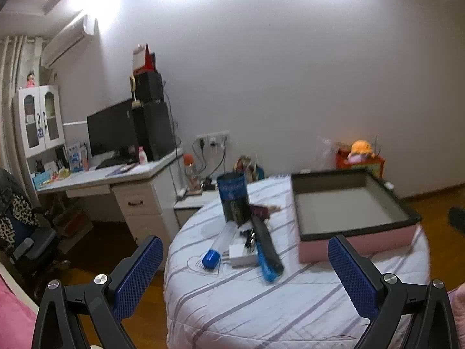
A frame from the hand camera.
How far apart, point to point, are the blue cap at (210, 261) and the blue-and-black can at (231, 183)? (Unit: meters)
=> 0.171 m
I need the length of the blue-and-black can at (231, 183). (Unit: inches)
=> 5.0 in
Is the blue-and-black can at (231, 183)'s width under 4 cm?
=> No
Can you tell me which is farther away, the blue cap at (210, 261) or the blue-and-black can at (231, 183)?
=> The blue-and-black can
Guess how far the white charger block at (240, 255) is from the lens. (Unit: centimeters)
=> 32.6 cm
